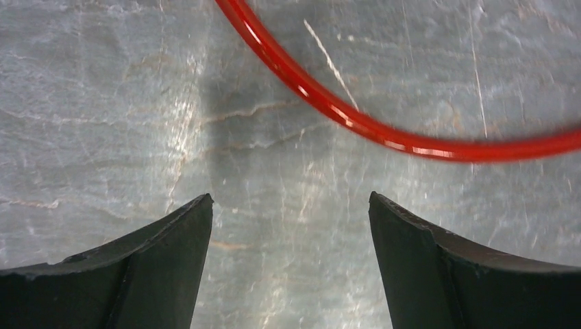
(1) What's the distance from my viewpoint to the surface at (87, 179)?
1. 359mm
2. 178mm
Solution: 2
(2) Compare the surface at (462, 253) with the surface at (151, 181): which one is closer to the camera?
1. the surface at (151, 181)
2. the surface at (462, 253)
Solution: 2
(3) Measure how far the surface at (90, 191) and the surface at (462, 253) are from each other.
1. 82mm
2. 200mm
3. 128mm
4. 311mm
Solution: 2
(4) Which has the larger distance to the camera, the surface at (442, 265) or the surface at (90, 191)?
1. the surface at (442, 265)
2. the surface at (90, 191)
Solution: 2
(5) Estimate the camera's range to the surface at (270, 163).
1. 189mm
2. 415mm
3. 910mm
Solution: 1
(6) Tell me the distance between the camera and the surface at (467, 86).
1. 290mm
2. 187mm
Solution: 2
